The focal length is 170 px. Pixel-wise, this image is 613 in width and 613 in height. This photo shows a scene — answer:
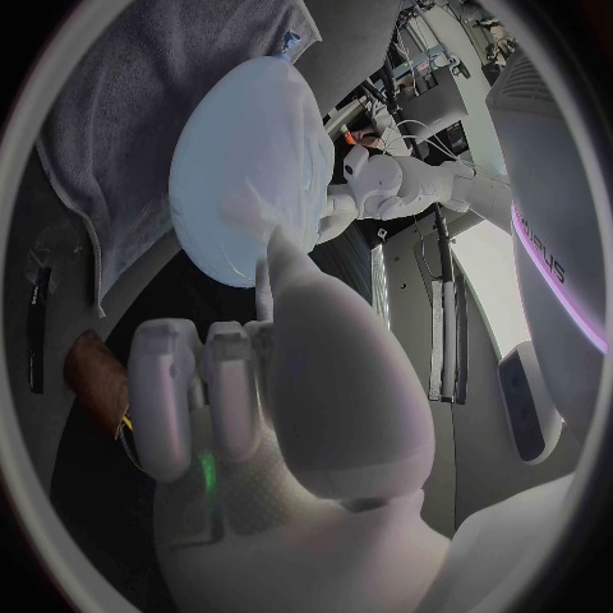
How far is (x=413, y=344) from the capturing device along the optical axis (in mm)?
1309

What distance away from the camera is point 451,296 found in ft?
1.53

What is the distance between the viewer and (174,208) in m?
0.12

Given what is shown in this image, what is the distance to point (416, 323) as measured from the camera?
1.37 metres

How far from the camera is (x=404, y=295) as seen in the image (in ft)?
5.39

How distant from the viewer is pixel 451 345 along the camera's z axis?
43.2 centimetres

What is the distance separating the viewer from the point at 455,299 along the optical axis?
0.46 metres
